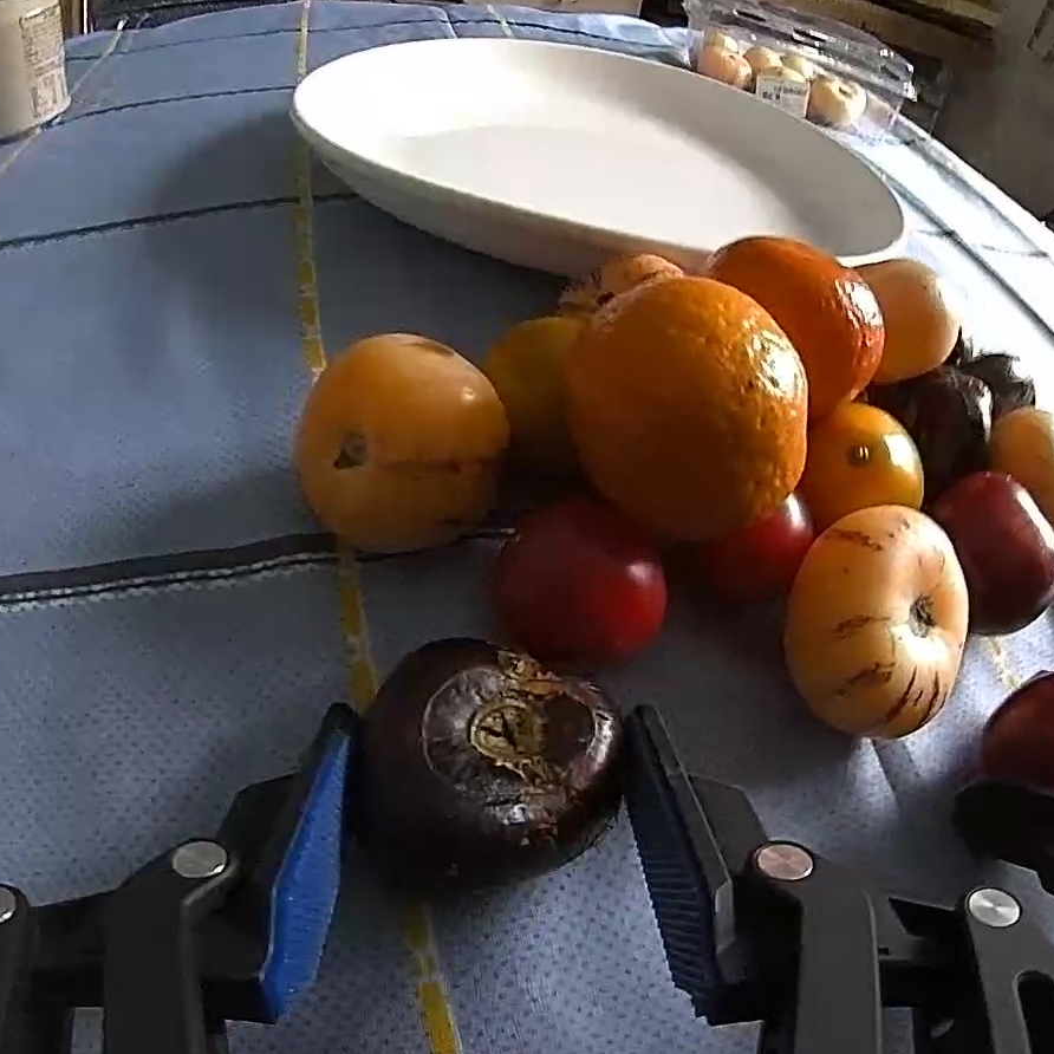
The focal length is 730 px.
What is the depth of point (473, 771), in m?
0.105
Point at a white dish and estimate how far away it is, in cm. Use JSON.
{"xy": [553, 157], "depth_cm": 28.8}
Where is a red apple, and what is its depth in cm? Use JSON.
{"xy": [994, 520], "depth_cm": 14.2}
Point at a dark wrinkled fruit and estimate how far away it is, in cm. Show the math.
Position in the image: (488, 776)
Endpoints: (358, 765), (619, 765)
Size in pixels = 619 - 358 = 261 px
Actual size ≈ 4.1 cm
Depth = focal length × actual size / size in pixels = 730 × 4.1 / 261 = 11.5 cm
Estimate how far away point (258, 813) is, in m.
0.089
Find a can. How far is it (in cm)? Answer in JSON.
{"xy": [8, 40], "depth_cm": 24.9}
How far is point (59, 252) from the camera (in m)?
0.218
